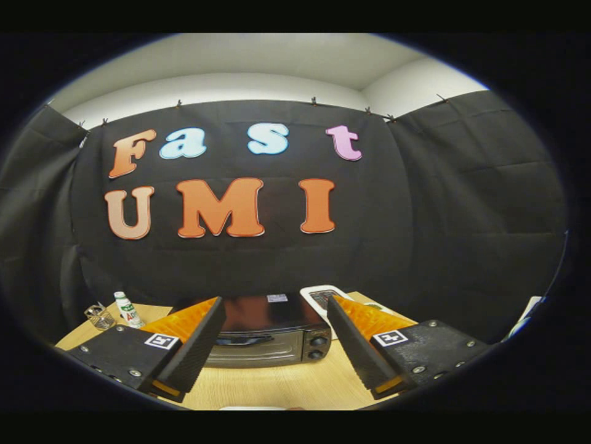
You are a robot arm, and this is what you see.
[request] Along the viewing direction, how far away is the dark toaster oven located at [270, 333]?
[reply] Its depth is about 0.374 meters.
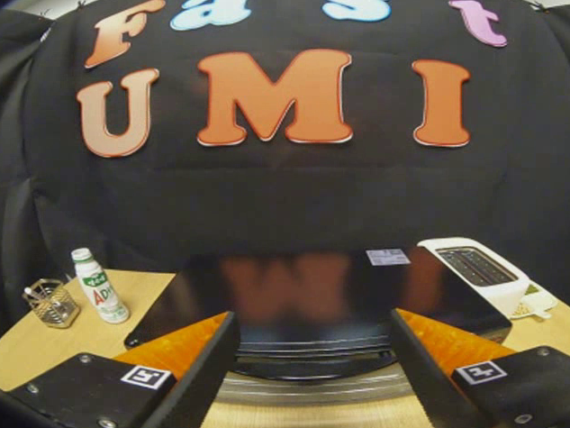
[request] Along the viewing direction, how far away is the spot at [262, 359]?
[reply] Its depth is about 0.215 meters.
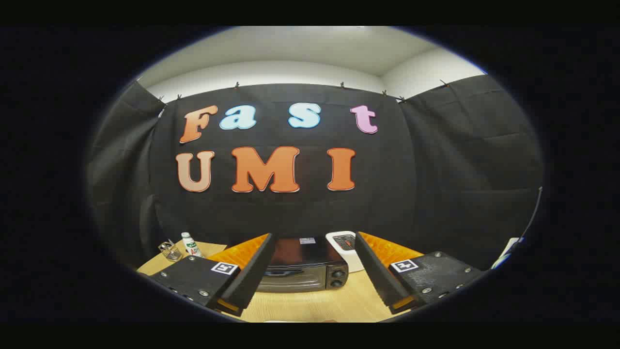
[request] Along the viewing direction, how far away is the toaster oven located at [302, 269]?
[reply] Its depth is about 0.382 meters.
